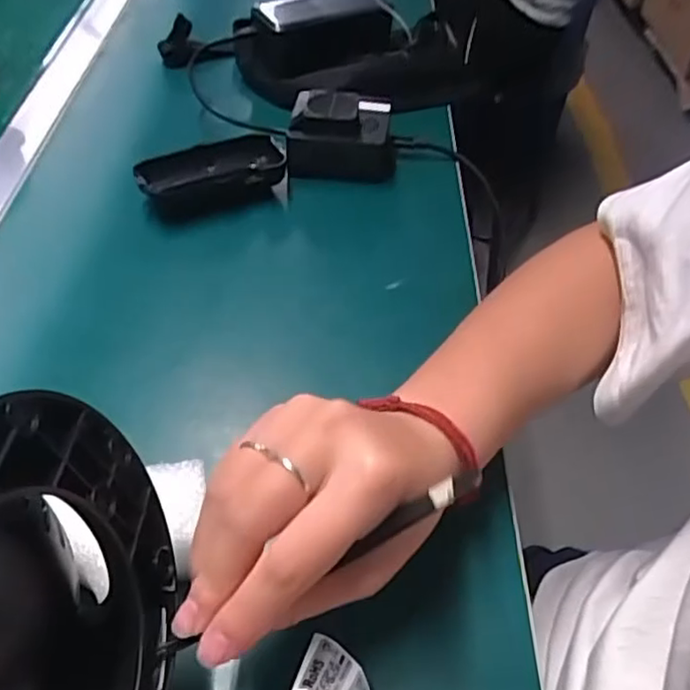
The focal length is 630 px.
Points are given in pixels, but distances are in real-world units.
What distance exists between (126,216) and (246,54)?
0.722 feet

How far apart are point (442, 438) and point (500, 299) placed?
0.376 feet

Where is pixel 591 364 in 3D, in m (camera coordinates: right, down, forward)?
(0.130, 0.014, 0.346)

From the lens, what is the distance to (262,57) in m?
0.614

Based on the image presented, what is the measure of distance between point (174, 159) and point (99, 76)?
0.209m

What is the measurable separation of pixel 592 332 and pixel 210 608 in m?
0.241

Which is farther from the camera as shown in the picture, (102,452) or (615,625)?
(615,625)

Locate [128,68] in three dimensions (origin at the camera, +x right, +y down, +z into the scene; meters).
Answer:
(-0.205, -0.249, 0.639)

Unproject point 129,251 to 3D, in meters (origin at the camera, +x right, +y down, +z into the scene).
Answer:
(-0.163, -0.065, 0.487)

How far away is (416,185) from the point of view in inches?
21.07

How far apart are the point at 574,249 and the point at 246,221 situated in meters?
0.231

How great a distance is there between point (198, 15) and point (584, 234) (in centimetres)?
69.9

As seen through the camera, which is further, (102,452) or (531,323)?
(531,323)

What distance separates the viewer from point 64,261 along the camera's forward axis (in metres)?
0.507

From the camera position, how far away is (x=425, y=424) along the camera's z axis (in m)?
0.267

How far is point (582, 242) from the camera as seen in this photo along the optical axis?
0.381 m

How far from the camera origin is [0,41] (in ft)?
2.296

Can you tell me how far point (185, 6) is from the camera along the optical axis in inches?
34.38

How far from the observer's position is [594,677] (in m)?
0.315

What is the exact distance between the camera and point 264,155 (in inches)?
20.78
